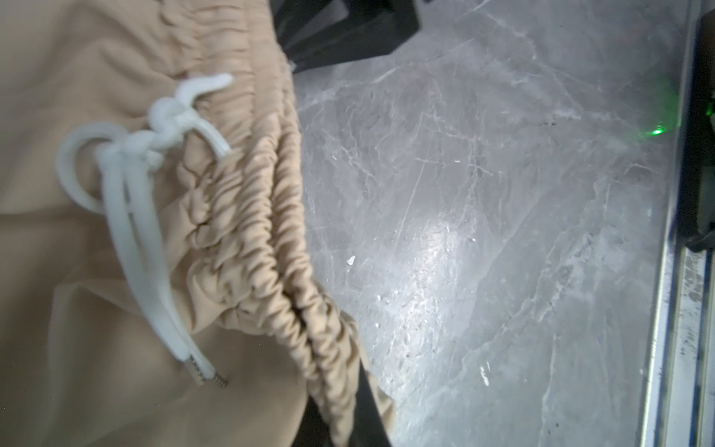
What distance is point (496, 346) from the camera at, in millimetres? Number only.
166
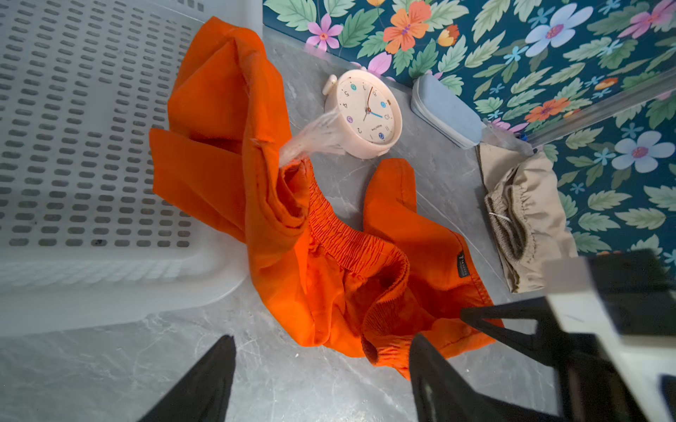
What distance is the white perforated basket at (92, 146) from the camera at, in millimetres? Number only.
218
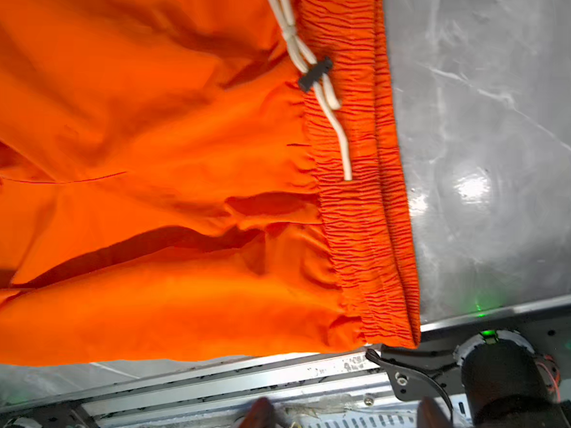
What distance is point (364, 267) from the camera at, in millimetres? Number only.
251
